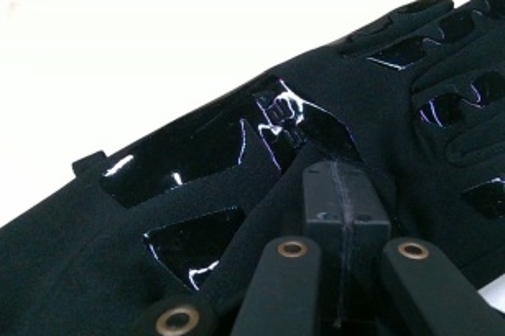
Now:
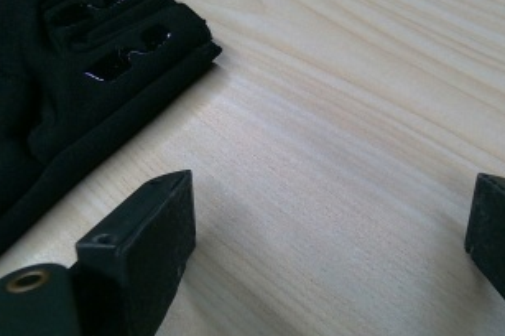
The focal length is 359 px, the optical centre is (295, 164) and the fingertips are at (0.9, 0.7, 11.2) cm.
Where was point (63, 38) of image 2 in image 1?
[438, 141]
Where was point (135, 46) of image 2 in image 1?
out of view
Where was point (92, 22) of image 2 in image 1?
[466, 123]
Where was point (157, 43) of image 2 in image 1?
out of view
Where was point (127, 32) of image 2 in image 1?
out of view
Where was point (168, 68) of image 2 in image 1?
out of view
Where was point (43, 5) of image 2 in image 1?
[413, 86]
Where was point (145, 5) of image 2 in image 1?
out of view
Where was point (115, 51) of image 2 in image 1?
[500, 181]
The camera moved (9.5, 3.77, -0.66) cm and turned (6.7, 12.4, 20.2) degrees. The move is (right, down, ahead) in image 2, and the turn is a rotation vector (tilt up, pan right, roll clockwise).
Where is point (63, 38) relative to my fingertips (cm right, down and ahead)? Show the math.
Match in image 1: (438, 141)
Lens distortion: small
With the camera's turn undone = (438, 141) rotated by (-6.7, -12.4, -20.2) degrees = (346, 151)
Shift in x = 346 - 63 = 283 px
Pixels from centre = 346 - 295 = 51 px
Depth = (focal length × move right - pixels from centre × move ahead) / shift = (359 × 9.5 - 51 × (-0.66)) / 283 = (3410.5 - (-33.66)) / 283 = 3444.16 / 283 = 12.2 cm
Right of the camera = (x - centre x) × depth / focal length = (63 - 295) × 12.2 / 359 = -7.9 cm
Down from the camera = (y - centre y) × depth / focal length = (38 - 164) × 12.2 / 359 = -4.3 cm
From the fingertips = (right, down, depth) - fingertips = (-7.9, -4.3, 12.2) - (0.9, 0.7, 11.2) = (-8.8, -5.0, 1.0) cm
Would the fingertips close on that exact spot? no
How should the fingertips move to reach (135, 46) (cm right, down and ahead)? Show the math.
Match in image 1: out of view, so can't triangulate
Estimated depth ≈ 11.8 cm
Right of the camera = (x - centre x) × depth / focal length = (135 - 295) × 11.8 / 359 = -5.3 cm
Down from the camera = (y - centre y) × depth / focal length = (46 - 164) × 11.8 / 359 = -3.9 cm
From the fingertips = (right, down, depth) - fingertips = (-5.3, -3.9, 11.8) - (0.9, 0.7, 11.2) = (-6.2, -4.6, 0.6) cm
Would the fingertips close on that exact spot? no
